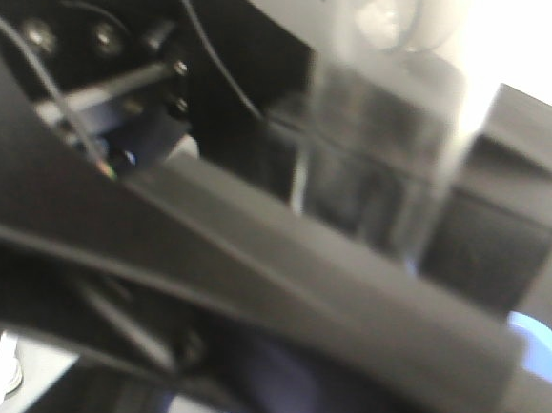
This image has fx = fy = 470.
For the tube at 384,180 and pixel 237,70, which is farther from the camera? The more distant is pixel 237,70.
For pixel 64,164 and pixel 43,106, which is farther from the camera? The more distant is pixel 43,106.
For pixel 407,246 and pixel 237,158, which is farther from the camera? The more distant is pixel 237,158.
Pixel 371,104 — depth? The camera is 8.5 cm from pixel 371,104.
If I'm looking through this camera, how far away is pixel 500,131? Maybe 9.6 cm.
